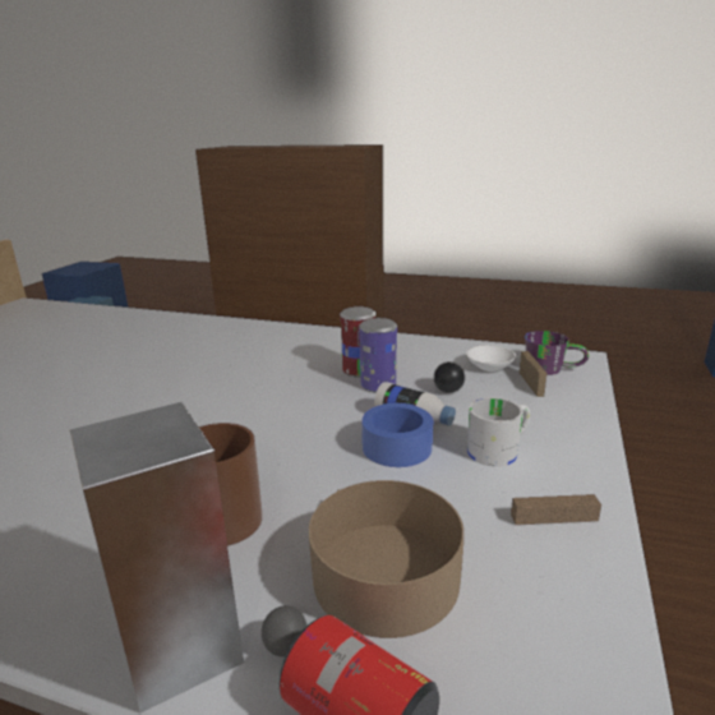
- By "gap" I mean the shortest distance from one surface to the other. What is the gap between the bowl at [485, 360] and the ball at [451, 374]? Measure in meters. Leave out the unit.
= 0.063
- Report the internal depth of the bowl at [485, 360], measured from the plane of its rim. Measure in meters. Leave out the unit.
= 0.024
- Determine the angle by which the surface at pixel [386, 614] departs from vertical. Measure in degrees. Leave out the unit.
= 1
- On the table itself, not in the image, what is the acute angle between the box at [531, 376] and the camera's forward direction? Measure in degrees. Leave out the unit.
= 2
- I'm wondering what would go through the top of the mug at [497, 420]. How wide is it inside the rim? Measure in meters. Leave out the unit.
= 0.067
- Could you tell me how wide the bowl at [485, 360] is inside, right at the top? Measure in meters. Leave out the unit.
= 0.088
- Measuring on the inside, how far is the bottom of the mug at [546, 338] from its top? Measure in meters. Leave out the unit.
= 0.055
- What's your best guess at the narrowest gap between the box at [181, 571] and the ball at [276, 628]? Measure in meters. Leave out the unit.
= 0.018
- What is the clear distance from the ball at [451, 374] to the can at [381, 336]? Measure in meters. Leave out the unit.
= 0.067
